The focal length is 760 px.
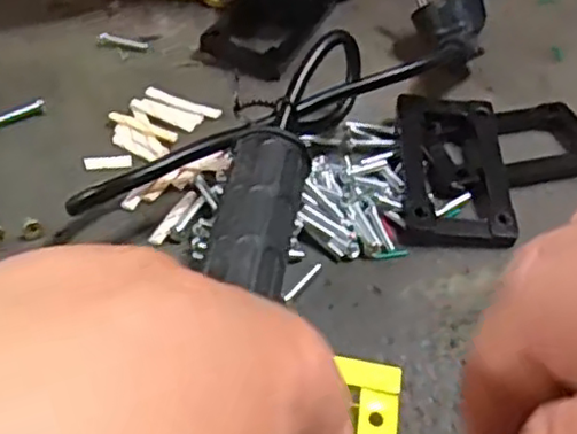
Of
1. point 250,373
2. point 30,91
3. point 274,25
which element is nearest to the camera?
point 250,373

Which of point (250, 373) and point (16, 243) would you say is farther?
point (16, 243)

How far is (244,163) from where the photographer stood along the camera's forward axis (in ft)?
0.834

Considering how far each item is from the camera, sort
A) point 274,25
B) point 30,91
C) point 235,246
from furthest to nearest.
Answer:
point 274,25, point 30,91, point 235,246

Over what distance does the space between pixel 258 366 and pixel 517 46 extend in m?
0.347

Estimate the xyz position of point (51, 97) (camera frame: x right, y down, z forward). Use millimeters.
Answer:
(-102, -52, 327)

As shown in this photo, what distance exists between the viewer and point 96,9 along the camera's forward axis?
0.378m

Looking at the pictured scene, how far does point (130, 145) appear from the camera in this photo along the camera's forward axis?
308 millimetres

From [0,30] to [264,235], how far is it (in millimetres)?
204

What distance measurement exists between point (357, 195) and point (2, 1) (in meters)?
0.214

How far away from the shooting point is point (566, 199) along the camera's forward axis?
12.24 inches

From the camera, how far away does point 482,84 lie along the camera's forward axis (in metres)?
0.362

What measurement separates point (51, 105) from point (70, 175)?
0.043 meters

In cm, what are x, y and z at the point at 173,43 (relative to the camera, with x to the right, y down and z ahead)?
(-5.4, -8.2, 35.9)

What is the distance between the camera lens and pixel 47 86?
1.087 ft

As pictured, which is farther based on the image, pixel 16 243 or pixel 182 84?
pixel 182 84

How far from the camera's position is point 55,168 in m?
0.301

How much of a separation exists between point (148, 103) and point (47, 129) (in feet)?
0.141

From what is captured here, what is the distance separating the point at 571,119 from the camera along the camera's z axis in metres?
0.338

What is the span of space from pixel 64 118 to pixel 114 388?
26.5 centimetres

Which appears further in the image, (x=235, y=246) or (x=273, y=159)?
(x=273, y=159)

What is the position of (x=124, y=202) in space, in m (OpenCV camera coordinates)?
(-0.062, -0.005, 0.287)

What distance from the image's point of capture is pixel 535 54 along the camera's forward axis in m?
0.388
